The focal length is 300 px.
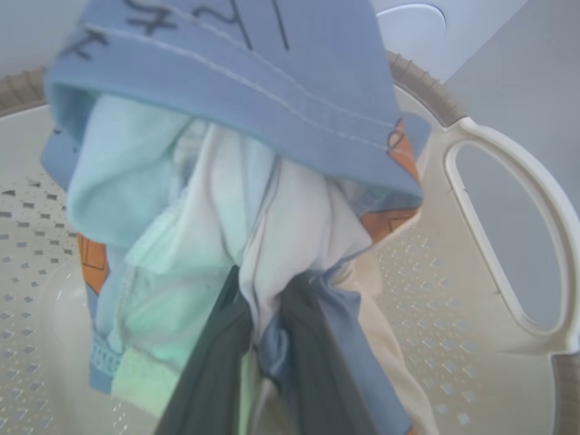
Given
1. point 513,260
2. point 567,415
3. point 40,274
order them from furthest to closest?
point 513,260 > point 40,274 > point 567,415

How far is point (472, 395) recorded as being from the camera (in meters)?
0.145

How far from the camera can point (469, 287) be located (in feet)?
0.461

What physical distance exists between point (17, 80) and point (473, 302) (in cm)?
20.3

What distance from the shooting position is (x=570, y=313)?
4.23 inches

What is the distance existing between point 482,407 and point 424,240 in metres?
0.080

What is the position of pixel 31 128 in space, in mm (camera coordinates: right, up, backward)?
(-100, 34, -107)

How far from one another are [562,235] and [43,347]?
0.269 m

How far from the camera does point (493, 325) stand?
0.438ft

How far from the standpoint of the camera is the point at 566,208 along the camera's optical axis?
0.344ft

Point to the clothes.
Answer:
(226, 121)

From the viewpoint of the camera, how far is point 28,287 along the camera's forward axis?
0.162 meters

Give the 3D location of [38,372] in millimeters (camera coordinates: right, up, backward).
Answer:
(-153, -95, -171)

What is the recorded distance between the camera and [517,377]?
0.127 meters

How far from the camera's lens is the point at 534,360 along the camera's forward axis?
0.120 metres

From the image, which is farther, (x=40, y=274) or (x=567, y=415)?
(x=40, y=274)

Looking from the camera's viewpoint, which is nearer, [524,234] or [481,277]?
[481,277]
